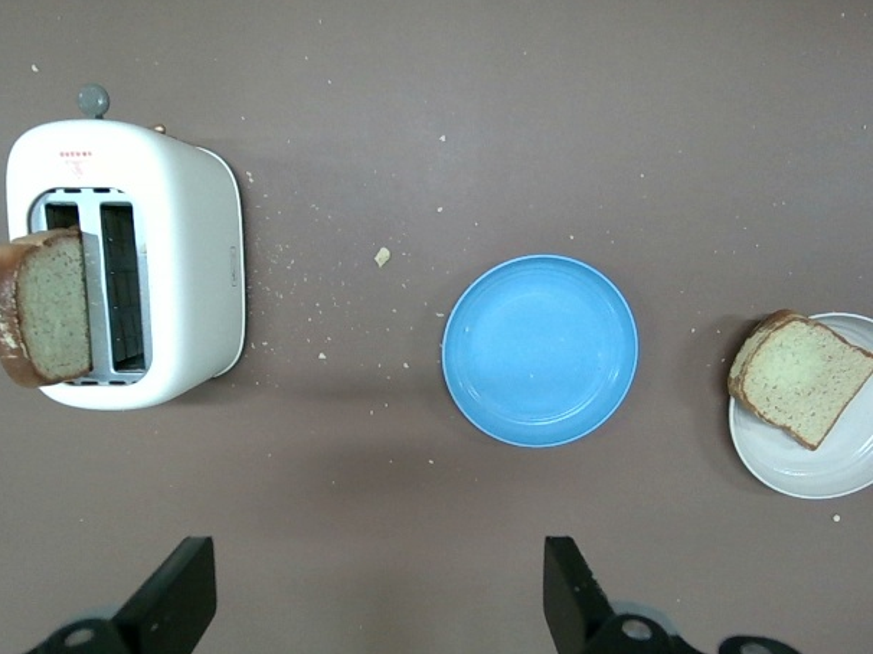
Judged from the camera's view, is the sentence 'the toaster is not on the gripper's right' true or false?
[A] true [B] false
A
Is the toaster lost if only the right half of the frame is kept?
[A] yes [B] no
A
